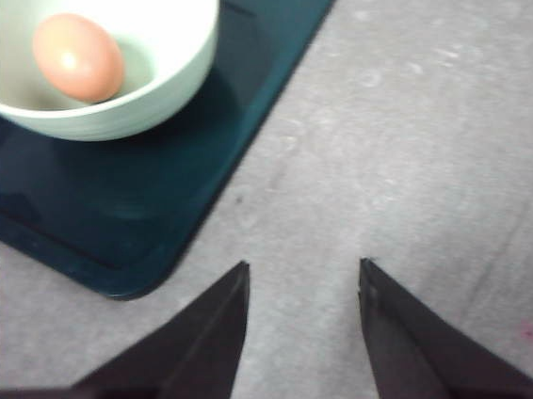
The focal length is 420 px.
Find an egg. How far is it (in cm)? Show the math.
Pixel: (78, 57)
Edge pixels: (52, 84), (105, 31)
Apparent size = sqrt((105 - 52)**2 + (84 - 31)**2) = 75 px
Physical size ~ 4.0 cm
Distance from the camera = focal length * physical size / apparent size = 420 * 4.0 / 75 = 22.4 cm
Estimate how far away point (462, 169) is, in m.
0.245
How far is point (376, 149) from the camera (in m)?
0.252
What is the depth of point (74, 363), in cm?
19.7
